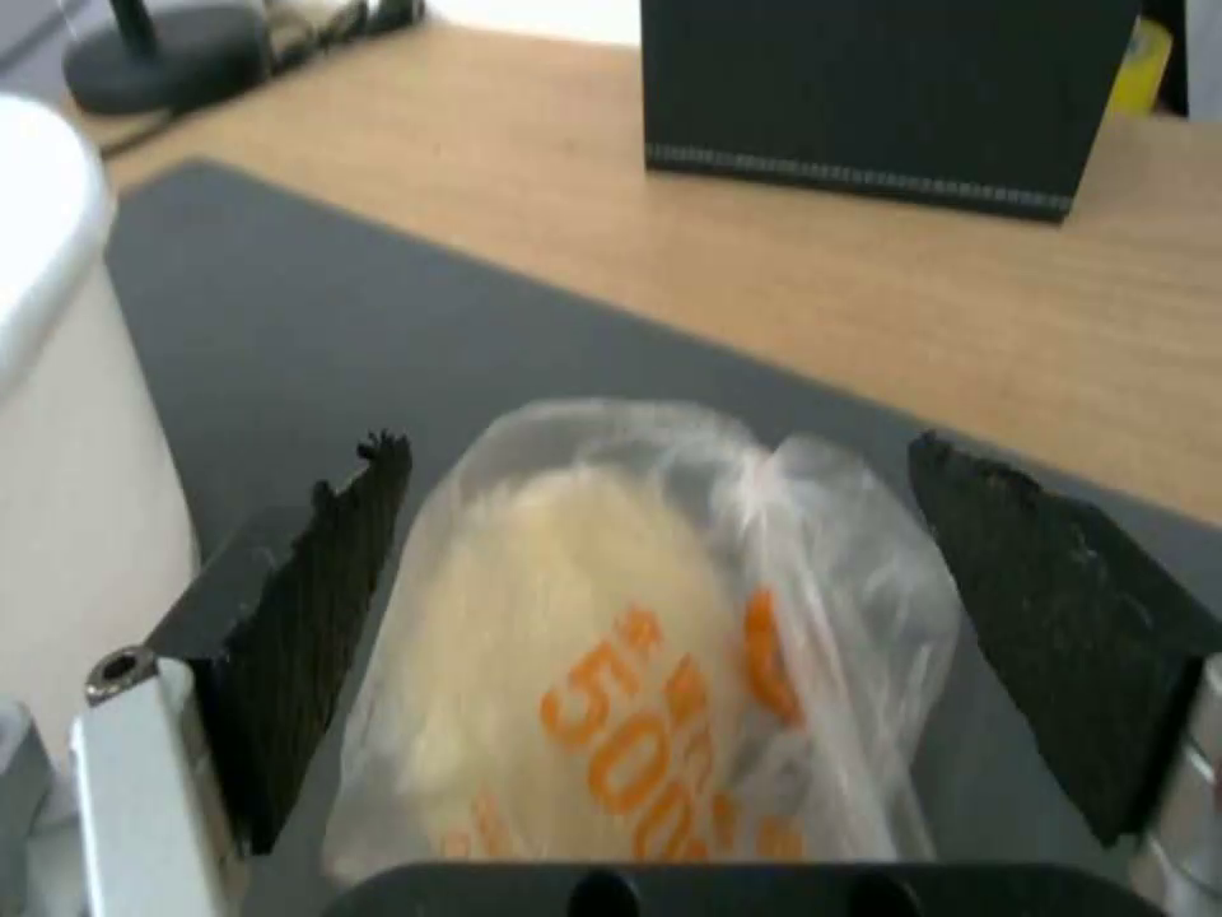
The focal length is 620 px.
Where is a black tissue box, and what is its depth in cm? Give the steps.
Position in the image: (878, 91)
Edge pixels: (643, 112), (1105, 112)
Size in the image = 1105 - 643 = 462 px
Actual size ≈ 19.9 cm
Depth = focal length * actual size / size in the image = 620 * 19.9 / 462 = 26.7 cm
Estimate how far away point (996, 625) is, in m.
0.100
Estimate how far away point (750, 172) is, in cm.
31.6
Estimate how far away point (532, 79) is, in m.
0.425
